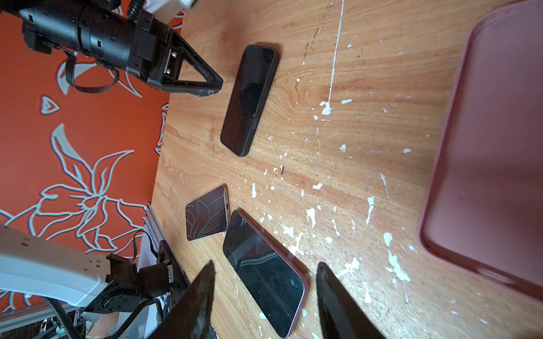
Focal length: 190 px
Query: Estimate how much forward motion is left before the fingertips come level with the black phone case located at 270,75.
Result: 22.5 cm
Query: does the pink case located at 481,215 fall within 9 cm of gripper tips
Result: Nope
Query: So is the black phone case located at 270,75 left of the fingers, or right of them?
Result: Right
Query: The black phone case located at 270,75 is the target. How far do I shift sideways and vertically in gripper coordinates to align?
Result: Right: 1.0 cm, up: 7.1 cm
